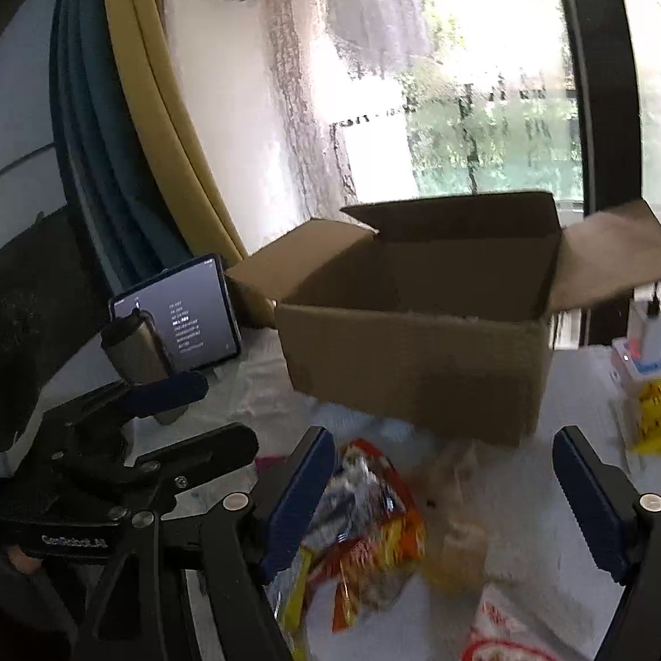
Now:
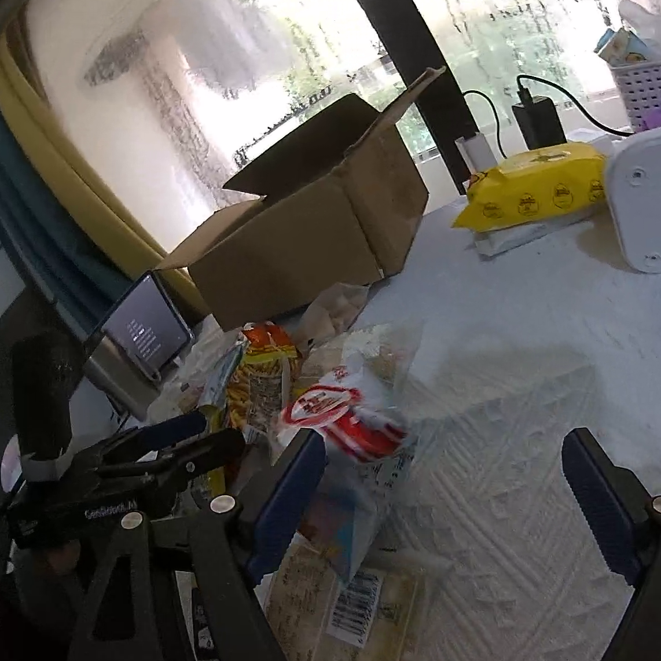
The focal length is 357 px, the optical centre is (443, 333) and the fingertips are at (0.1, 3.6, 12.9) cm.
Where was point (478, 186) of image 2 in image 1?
out of view
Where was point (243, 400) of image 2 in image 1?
[357, 575]
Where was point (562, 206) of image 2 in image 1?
out of view
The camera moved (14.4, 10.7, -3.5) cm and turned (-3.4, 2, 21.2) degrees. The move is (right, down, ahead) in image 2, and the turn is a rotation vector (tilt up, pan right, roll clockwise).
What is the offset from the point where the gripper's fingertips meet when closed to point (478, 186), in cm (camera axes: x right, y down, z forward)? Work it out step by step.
Match in image 1: out of view, so can't triangulate
Estimated depth ~ 27.1 cm
Right of the camera ~ 2.8 cm
Down from the camera ~ -11.9 cm
Offset = (right, down, depth) - fingertips = (2.8, -11.9, 27.1) - (0.1, 3.6, 12.9) = (2.7, -15.5, 14.2) cm
Would closing now pinch that exact spot? no
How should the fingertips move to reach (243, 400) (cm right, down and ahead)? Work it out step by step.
Match in image 1: (357, 575)
Lens distortion: too large to triangulate
Estimated depth ~ 22.2 cm
Right of the camera ~ -14.3 cm
Down from the camera ~ 4.8 cm
Offset = (right, down, depth) - fingertips = (-14.3, 4.8, 22.2) - (0.1, 3.6, 12.9) = (-14.4, 1.2, 9.3) cm
Would closing now pinch that exact spot? no
